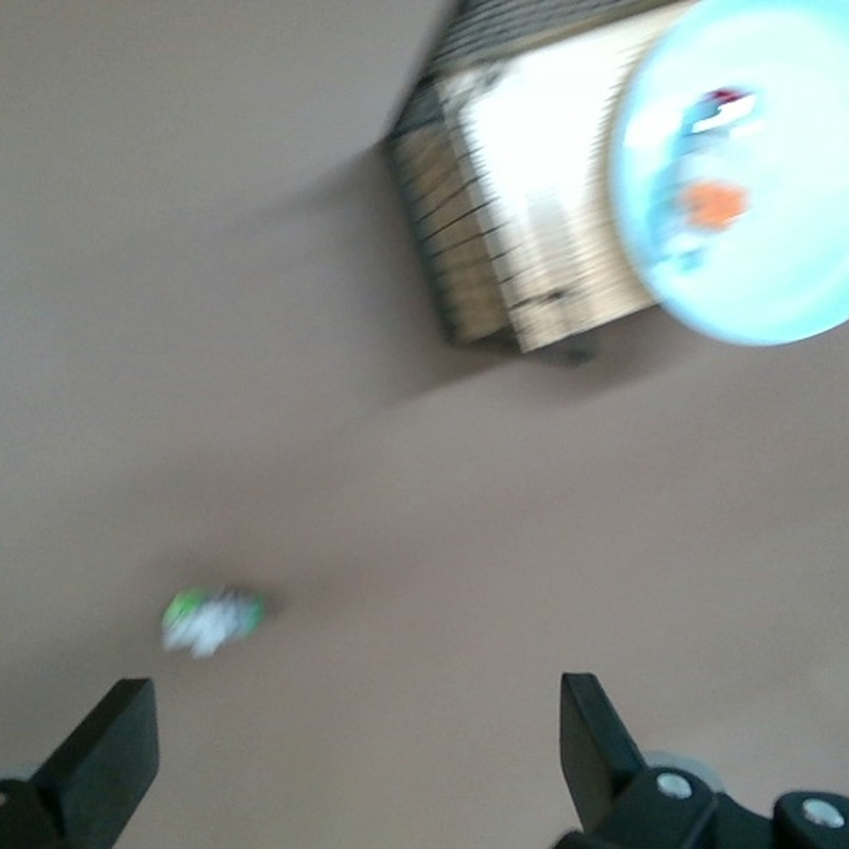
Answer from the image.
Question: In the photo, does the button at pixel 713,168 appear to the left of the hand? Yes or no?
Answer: no

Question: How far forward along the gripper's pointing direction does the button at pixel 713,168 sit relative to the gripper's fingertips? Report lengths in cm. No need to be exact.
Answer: 24 centimetres

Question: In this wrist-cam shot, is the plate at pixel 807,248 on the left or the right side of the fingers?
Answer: right

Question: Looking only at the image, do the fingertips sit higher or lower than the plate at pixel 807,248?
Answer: lower

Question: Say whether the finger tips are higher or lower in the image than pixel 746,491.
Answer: lower

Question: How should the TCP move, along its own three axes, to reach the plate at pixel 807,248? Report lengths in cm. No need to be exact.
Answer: right 25 centimetres, up 15 centimetres and forward 26 centimetres

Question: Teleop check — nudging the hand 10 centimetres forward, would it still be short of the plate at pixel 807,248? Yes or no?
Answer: yes

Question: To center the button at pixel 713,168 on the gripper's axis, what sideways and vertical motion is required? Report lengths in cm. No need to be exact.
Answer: right 18 centimetres and up 19 centimetres

